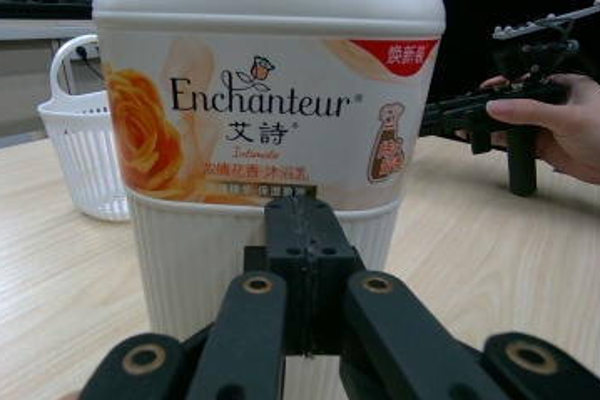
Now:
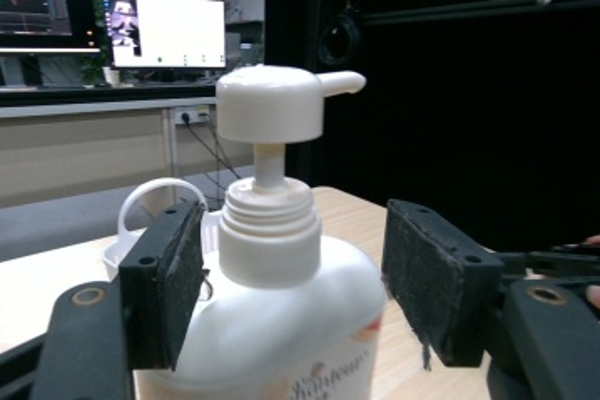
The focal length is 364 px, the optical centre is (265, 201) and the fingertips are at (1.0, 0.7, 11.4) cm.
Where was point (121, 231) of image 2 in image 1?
[56, 94]
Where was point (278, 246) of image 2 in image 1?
out of view
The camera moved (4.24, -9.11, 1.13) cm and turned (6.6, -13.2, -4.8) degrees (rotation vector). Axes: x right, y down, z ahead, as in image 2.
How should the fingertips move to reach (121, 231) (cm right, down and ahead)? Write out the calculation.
Same point in image 1: (56, 94)
Lens distortion: small
With the camera's turn undone = (56, 94) rotated by (-6.6, 13.2, 4.8) degrees = (167, 134)
Disparity in y = 134 - 231 = -97 px
Pixels from centre = 134 - 201 = -67 px
Depth = (focal length * move down - pixels from centre * move ahead) / disparity = (364 * (-9.11) - (-67) * 1.13) / (-97) = (-3316.04 - (-75.71)) / (-97) = -3240.33 / (-97) = 33.4 cm
Right of the camera = (x - centre x) * depth / focal length = (121 - 265) * 33.4 / 364 = -13.2 cm
Down from the camera = (y - centre y) * depth / focal length = (231 - 201) * 33.4 / 364 = 2.8 cm
From the fingertips = (right, down, depth) - fingertips = (-13.2, 2.8, 33.4) - (1.0, 0.7, 11.4) = (-14.2, 2.1, 22.0) cm
Between the fingers? no
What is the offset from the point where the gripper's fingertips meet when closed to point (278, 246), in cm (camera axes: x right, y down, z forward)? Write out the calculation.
Same point in image 1: out of view, so can't triangulate
Estimated depth: about 11.4 cm
Right of the camera = (x - centre x) * depth / focal length = (278 - 265) * 11.4 / 364 = 0.4 cm
Down from the camera = (y - centre y) * depth / focal length = (246 - 201) * 11.4 / 364 = 1.4 cm
From the fingertips = (right, down, depth) - fingertips = (0.4, 1.4, 11.4) - (1.0, 0.7, 11.4) = (-0.6, 0.7, 0.0) cm
Between the fingers? yes
